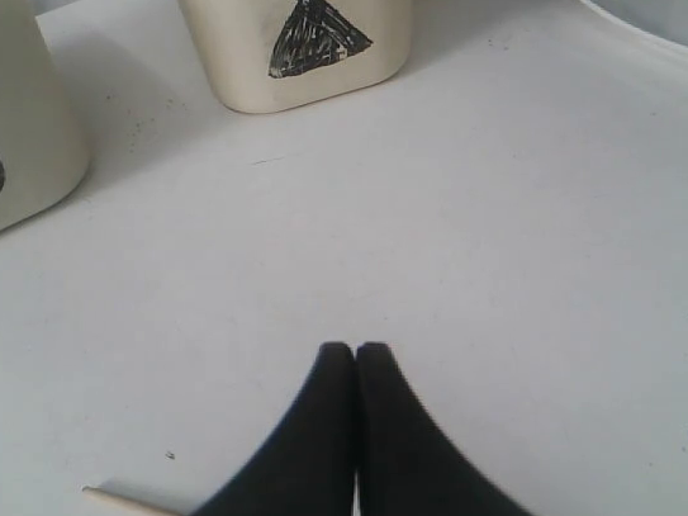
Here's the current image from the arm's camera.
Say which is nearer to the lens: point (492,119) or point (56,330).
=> point (56,330)
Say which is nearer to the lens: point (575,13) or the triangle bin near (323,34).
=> the triangle bin near (323,34)
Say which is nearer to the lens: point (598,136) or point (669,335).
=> point (669,335)
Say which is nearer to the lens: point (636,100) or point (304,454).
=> point (304,454)
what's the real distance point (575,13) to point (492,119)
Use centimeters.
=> 17 centimeters
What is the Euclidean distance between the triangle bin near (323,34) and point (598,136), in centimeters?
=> 19 centimeters
